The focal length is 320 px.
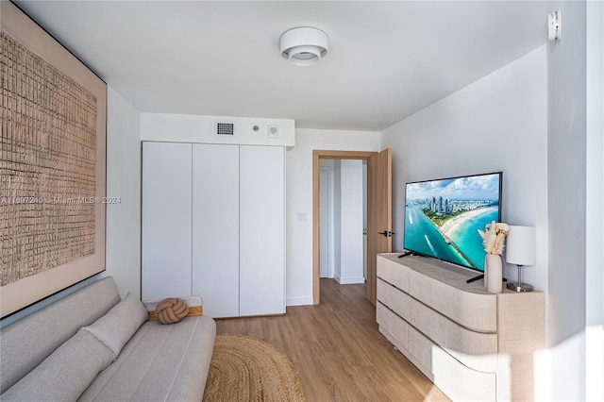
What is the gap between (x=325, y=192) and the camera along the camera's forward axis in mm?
6184

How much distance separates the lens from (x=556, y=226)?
54.6 inches

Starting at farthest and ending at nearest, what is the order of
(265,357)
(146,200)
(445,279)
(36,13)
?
(146,200) > (265,357) > (445,279) > (36,13)

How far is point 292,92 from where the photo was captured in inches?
119

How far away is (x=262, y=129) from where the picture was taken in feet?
13.3

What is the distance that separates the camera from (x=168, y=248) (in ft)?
12.7

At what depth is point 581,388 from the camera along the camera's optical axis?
1.19 m

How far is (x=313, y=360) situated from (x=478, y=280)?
1.58m

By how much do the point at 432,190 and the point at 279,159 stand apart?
6.30ft

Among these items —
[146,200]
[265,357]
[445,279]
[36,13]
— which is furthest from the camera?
[146,200]

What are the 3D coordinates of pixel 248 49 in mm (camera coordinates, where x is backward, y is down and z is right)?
(-2162, -1028, -362)

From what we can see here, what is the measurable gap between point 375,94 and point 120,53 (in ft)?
7.08

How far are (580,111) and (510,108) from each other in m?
1.29

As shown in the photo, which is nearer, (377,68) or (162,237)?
(377,68)

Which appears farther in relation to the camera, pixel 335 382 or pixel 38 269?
pixel 335 382

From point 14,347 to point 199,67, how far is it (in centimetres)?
205

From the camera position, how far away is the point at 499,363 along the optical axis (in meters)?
2.02

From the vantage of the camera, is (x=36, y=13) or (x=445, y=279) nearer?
(x=36, y=13)

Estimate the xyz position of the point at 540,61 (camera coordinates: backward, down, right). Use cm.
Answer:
(-210, -92, 157)

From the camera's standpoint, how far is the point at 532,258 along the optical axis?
2.03 meters

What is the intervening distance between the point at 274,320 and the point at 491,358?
252cm

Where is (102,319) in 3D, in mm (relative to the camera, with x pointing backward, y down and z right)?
(-2061, 766, -1291)

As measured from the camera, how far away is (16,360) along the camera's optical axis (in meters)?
1.42
